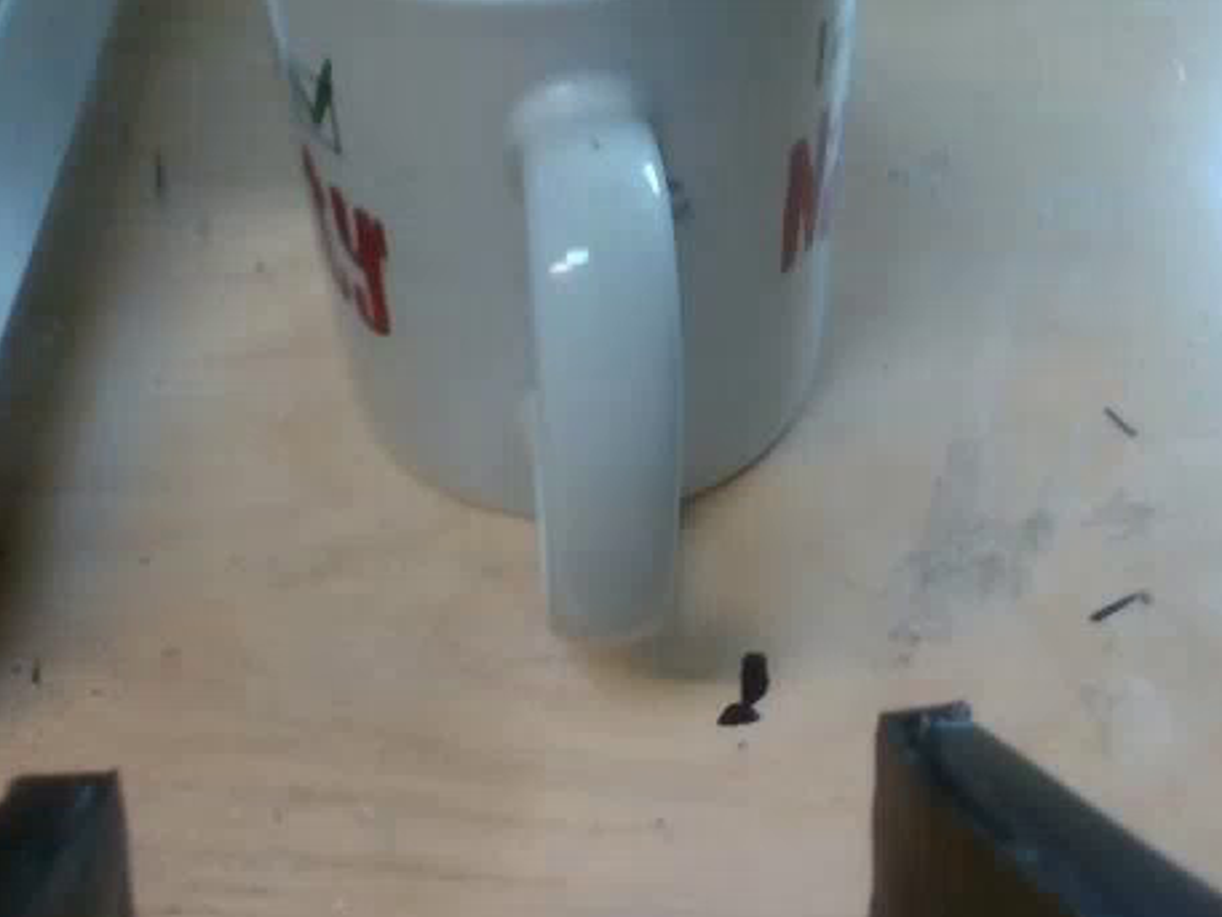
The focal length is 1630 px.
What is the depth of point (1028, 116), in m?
0.32
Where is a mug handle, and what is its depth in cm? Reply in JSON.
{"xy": [600, 212], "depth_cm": 18.3}
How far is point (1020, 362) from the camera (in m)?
0.27
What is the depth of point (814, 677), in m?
0.24
